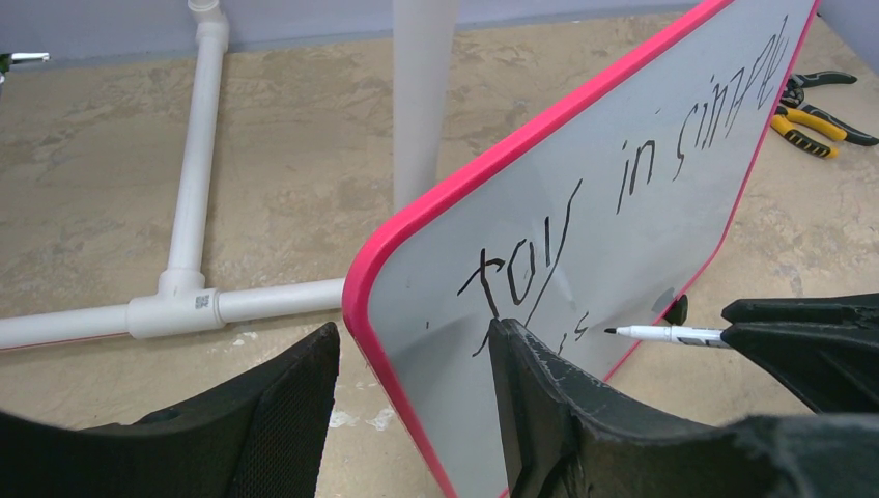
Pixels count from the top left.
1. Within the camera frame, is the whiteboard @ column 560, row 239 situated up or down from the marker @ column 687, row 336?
Up.
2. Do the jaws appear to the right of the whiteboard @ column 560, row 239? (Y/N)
N.
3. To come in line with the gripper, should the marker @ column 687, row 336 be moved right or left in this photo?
Left.
